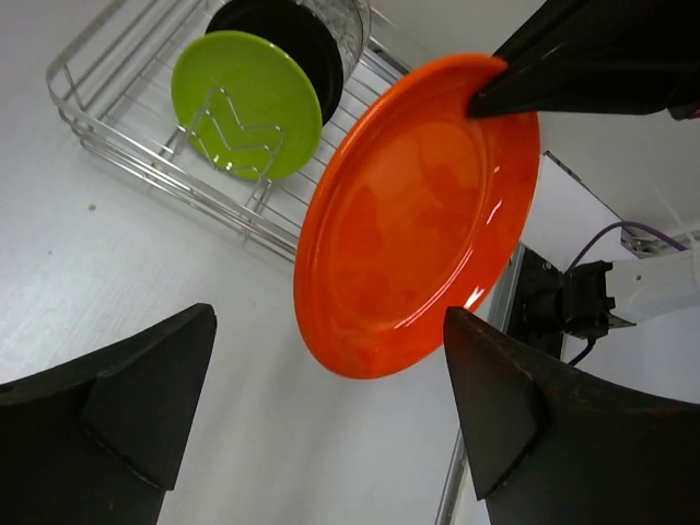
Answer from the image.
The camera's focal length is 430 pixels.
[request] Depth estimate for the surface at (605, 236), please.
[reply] 770 mm
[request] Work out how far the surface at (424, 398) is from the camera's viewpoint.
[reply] 519 mm
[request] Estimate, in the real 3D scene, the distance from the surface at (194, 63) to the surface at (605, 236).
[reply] 732 mm
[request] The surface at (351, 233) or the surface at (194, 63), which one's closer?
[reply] the surface at (351, 233)
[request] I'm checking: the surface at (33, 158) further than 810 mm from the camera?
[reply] no
